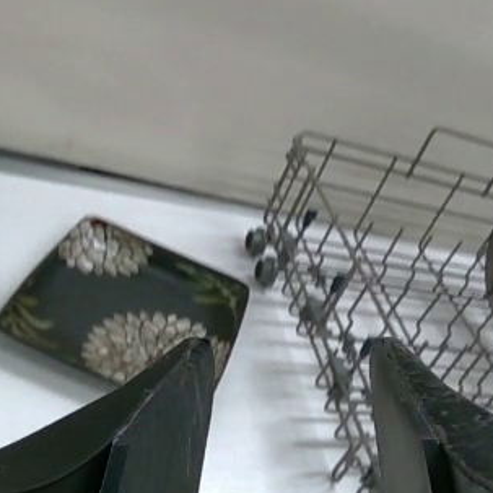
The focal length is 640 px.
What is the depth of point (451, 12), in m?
0.781
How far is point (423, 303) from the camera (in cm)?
84.9
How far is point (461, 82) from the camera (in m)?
0.854
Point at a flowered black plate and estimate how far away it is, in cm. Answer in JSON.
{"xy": [111, 300], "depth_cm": 59.5}
